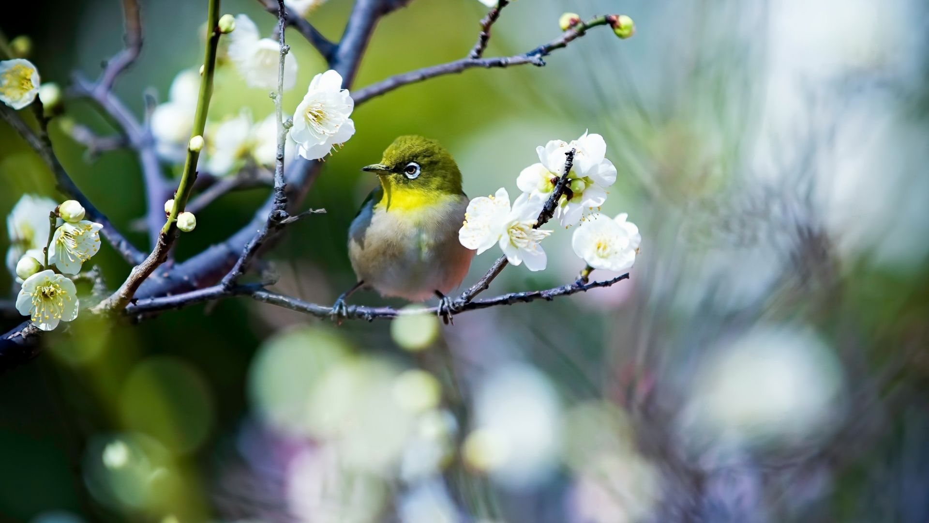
the bird at [410, 228] camera range	0.418 m
the spot at pixel [925, 409] camera range	0.490 m
the spot at pixel [402, 245] camera range	0.419 m
the spot at pixel [504, 405] camera range	0.534 m
